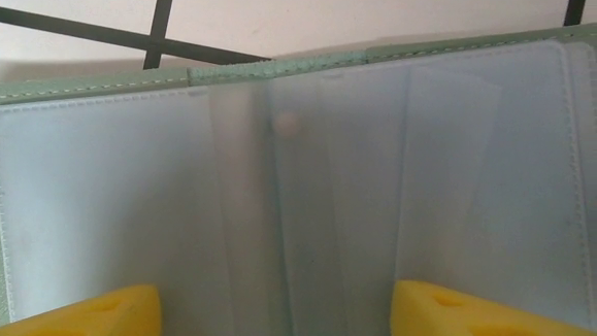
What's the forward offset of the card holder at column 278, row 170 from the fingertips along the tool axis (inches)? 0.8
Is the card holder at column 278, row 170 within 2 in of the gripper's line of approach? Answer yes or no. yes
